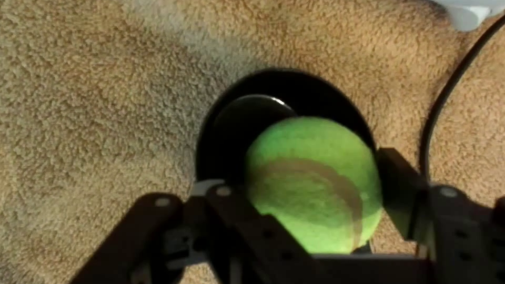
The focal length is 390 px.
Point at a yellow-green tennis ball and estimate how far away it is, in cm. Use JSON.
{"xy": [311, 172], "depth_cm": 14.2}
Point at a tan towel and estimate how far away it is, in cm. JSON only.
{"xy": [78, 39], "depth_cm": 18.4}
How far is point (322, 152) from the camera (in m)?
0.145
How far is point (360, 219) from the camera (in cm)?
14.3
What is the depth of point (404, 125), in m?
0.218
